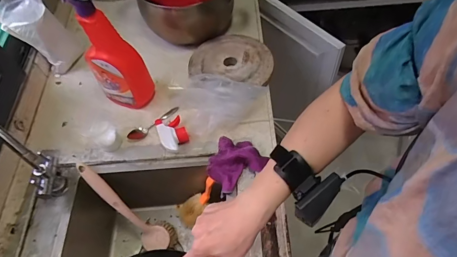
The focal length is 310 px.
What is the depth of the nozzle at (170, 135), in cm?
67.7
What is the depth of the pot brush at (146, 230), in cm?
71.2
